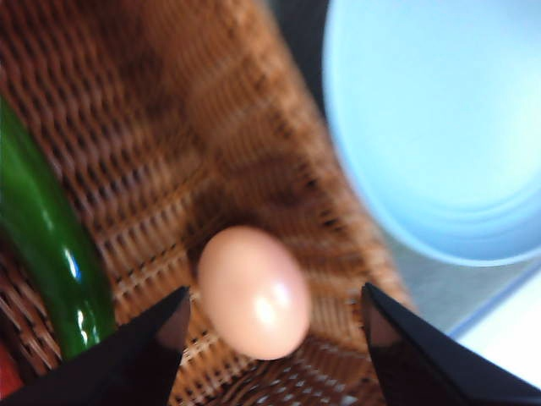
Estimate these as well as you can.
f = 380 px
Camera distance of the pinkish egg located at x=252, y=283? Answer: 6.1 inches
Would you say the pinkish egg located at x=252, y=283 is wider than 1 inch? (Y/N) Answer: Y
